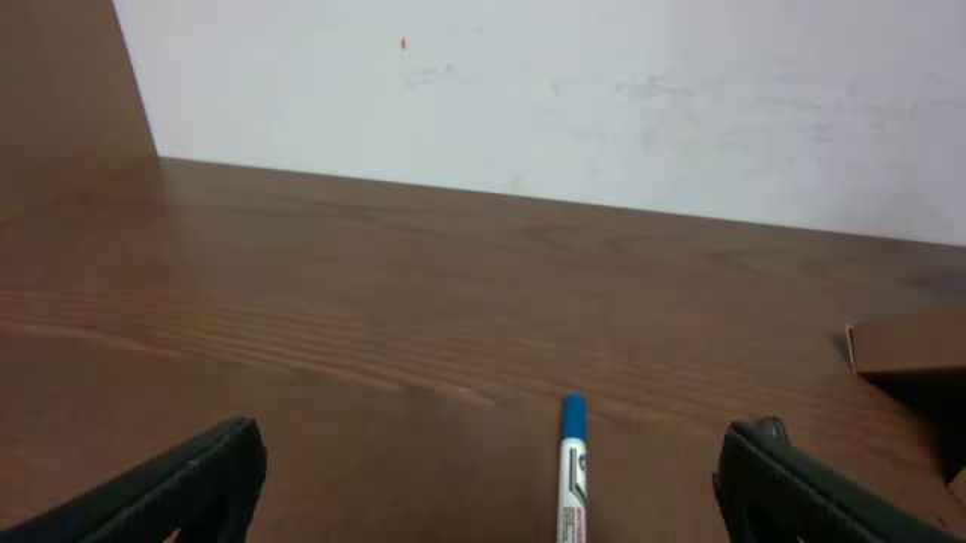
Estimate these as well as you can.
Operator: In comparison with the cardboard near (907, 347), is the blue-and-white marker near (571, 503) positioned left or right in the photo?
Robot: Left.
Operator: With respect to the cardboard near (907, 347), does the blue-and-white marker near (571, 503) appear down or up in the frame?
Robot: Down.
Operator: i'm wondering: would 41 centimetres forward leave the fingertips short of the cardboard near (907, 347)?
Robot: No.
